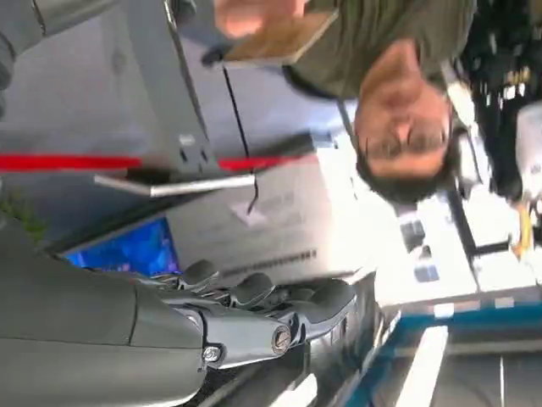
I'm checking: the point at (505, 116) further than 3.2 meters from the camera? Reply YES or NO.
NO
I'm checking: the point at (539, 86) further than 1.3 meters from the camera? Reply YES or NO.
YES
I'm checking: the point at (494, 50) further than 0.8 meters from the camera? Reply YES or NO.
YES
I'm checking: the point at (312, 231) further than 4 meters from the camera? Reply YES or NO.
YES
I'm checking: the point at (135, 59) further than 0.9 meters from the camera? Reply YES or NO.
YES
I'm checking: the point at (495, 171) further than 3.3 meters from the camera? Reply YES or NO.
NO
